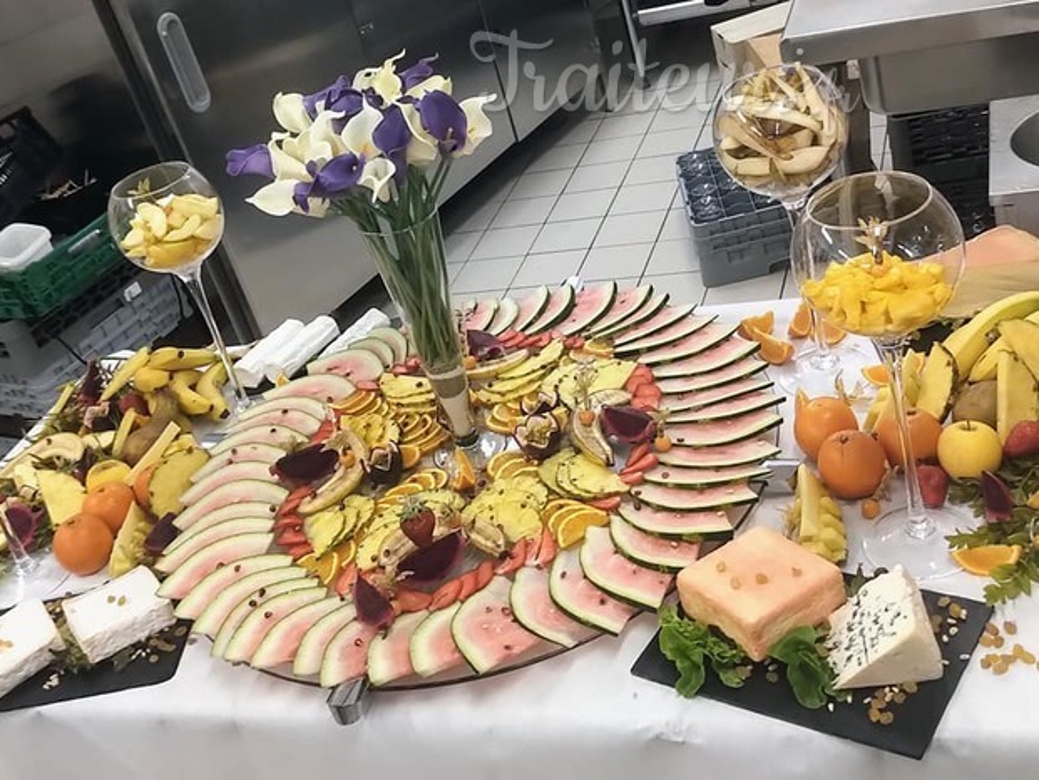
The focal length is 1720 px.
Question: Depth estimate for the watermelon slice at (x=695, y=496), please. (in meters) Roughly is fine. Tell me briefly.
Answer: It's roughly 1.9 m from the lens.

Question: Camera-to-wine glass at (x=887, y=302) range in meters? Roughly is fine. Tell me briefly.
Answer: 1.6 m from the camera.

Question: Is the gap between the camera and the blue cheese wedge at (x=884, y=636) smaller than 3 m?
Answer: yes

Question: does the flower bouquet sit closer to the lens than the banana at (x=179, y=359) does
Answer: yes

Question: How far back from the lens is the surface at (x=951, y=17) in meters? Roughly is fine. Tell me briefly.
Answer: The surface at (x=951, y=17) sits about 2.5 m away.

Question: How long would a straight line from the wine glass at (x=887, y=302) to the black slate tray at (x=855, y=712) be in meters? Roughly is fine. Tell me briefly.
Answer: Around 0.4 m.

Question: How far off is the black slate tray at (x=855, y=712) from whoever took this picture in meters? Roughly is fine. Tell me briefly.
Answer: Approximately 1.6 m.

